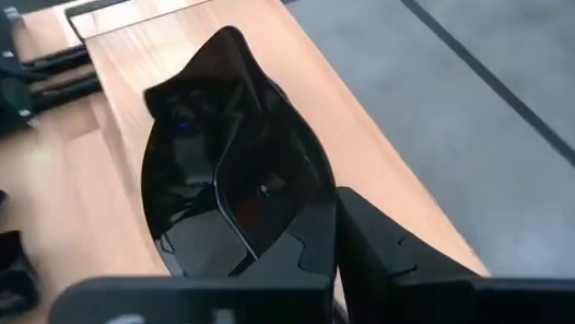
### What's the straight distance from the point at (231, 13) over to the point at (82, 226)? Report lengths in mm.
around 293 mm

### What's the depth to the point at (136, 65)? Report lengths in mm.
around 336 mm

### Please tell me the depth of the point at (231, 13) as seen from the camera. Report lengths in mm.
around 374 mm

